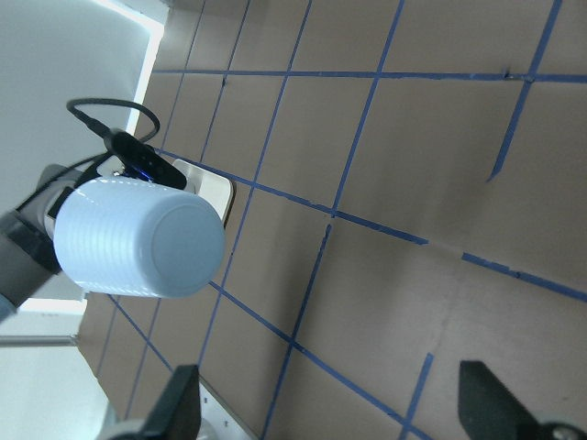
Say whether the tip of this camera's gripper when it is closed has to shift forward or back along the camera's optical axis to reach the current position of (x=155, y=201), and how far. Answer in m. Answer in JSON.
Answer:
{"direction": "forward", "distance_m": 0.123}

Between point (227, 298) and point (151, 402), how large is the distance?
0.385 metres

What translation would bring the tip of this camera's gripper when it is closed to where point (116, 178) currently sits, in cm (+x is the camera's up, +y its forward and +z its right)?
(8.9, 15.6, -14.5)

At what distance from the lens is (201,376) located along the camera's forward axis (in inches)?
35.97

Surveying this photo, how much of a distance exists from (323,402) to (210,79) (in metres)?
0.831

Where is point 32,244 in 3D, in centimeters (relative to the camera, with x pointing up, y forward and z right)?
(-2.5, 43.8, -27.1)

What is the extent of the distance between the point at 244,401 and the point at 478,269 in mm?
508

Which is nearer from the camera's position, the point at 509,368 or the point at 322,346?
the point at 509,368

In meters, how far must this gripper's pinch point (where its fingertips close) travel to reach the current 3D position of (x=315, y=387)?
0.568

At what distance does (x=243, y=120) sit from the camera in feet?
3.176

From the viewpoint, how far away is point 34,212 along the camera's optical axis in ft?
1.363

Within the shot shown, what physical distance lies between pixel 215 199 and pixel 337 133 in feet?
1.196

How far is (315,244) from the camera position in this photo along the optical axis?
74.0 centimetres

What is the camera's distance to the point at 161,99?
130.4 cm

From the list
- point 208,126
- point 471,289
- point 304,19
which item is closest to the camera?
point 471,289

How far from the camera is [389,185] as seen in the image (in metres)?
0.652

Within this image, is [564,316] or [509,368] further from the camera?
[509,368]

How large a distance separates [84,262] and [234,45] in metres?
0.896

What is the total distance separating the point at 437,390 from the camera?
54.4 centimetres

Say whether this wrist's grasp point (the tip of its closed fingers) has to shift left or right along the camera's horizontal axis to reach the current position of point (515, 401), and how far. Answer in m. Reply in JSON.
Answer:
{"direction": "right", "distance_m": 0.049}

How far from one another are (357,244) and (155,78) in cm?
101.0

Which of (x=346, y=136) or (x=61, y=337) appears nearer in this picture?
(x=346, y=136)

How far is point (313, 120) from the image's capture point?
800mm

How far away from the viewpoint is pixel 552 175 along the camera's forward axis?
19.29 inches

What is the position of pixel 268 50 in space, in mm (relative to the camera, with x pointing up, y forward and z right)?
(375, 943, -60)

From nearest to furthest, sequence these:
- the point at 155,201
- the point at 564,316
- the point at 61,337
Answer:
the point at 155,201 → the point at 564,316 → the point at 61,337

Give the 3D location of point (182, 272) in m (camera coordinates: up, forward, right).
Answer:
(-0.036, 0.288, -0.076)
